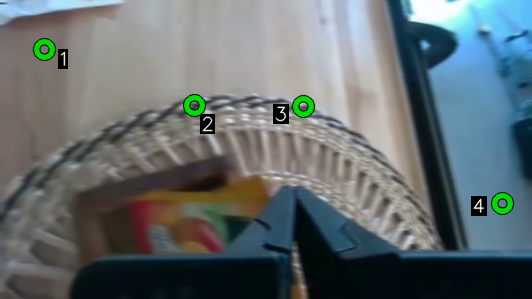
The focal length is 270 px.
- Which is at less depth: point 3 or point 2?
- point 2
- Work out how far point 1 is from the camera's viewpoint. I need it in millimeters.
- 172 millimetres
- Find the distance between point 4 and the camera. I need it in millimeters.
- 1833 millimetres
